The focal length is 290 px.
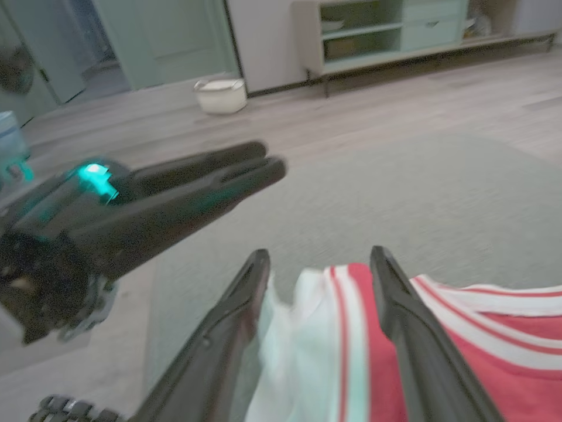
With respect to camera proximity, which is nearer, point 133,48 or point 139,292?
point 139,292

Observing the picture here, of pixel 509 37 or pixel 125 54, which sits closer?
pixel 509 37

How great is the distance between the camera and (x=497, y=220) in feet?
0.81

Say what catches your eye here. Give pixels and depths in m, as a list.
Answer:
- red garment (556, 352): 0.141 m

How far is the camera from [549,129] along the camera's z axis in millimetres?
1095

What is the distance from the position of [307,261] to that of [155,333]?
14.0cm

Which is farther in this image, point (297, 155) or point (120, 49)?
point (120, 49)

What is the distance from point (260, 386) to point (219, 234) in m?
0.19

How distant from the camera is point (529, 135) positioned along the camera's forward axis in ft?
3.56

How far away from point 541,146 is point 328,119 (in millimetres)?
962

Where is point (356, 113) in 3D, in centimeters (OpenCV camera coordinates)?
(40.9, -52.4, 157.7)

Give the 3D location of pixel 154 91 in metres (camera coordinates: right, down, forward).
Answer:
(-1.102, -1.046, 2.777)

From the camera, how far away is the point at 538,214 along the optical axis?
9.61 inches

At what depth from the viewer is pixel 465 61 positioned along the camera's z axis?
81.97 inches

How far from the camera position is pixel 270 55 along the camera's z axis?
197.4cm

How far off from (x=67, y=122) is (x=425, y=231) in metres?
2.88

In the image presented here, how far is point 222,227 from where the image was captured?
0.34m

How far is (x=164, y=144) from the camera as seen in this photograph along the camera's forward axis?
1695mm
